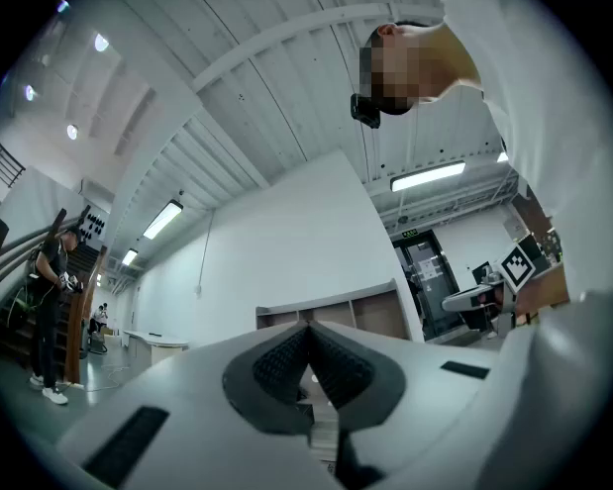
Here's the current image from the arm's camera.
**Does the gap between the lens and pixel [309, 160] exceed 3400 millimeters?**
No.

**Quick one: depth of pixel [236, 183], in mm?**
1857

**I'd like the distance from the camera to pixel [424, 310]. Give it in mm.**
2328

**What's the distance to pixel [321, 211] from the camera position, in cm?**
126.1

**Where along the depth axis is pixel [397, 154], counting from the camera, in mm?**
1691

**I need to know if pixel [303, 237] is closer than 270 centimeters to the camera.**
Yes.

